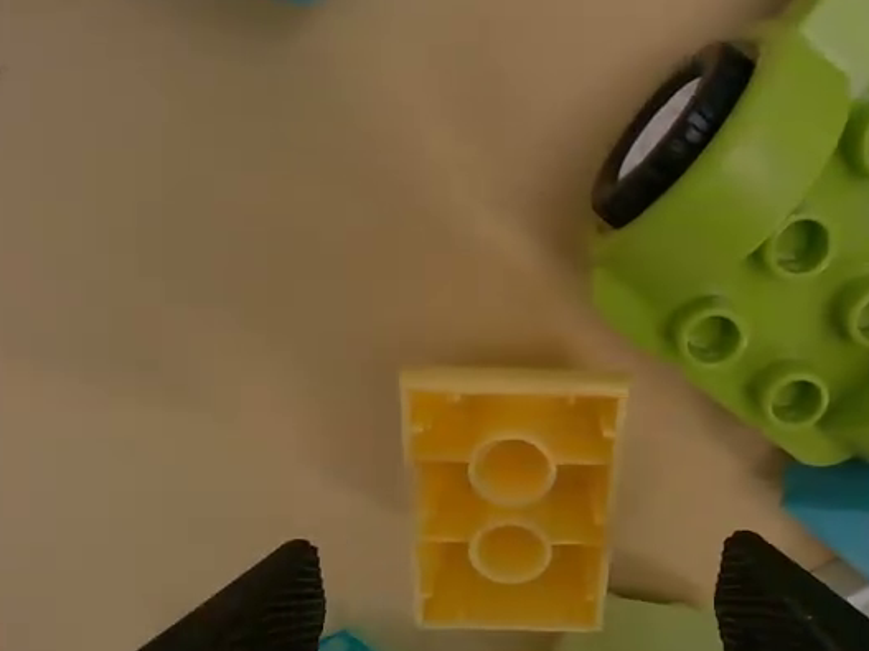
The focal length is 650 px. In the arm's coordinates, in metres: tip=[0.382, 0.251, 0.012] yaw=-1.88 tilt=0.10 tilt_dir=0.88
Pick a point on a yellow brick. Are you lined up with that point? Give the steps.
Yellow brick: pixel (512, 503)
Spot straight below the gripper: (526, 535)
Gap right in the image: about -0.003 m
Gap up in the image: about 0.005 m
Image right, in the arm's axes = (cos(yaw), sin(yaw)) = (cos(-1.88), sin(-1.88)) = (-0.304, -0.953)
Image up, in the arm's axes = (-sin(yaw), cos(yaw)) = (0.953, -0.304)
Move = gap right * image right + gap up * image up = -0.003 * (-0.304, -0.953) + 0.005 * (0.953, -0.304) = (0.006, 0.001) m
Target = tip + move = (0.382, 0.251) + (0.006, 0.001) = (0.388, 0.252) m
Distance to move = sqrt(0.006^2 + 0.001^2) = 0.006 m
Lined up (within 0.02 m)? 0.006 < 0.02, so yes
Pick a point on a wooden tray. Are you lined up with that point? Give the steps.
Wooden tray: pixel (192, 267)
Spot straight below the gripper: (526, 535)
Gap right in the image: about -0.059 m
Gap up in the image: about 0.037 m
Image right, in the arm's axes = (cos(yaw), sin(yaw)) = (cos(-1.88), sin(-1.88)) = (-0.304, -0.953)
Image up, in the arm's axes = (-sin(yaw), cos(yaw)) = (0.953, -0.304)
Move = gap right * image right + gap up * image up = -0.059 * (-0.304, -0.953) + 0.037 * (0.953, -0.304) = (0.053, 0.045) m
Target = tip + move = (0.382, 0.251) + (0.053, 0.045) = (0.435, 0.296) m
Distance to move = sqrt(0.053^2 + 0.045^2) = 0.070 m
Lined up (within 0.02 m)? 0.070 >= 0.02, so no
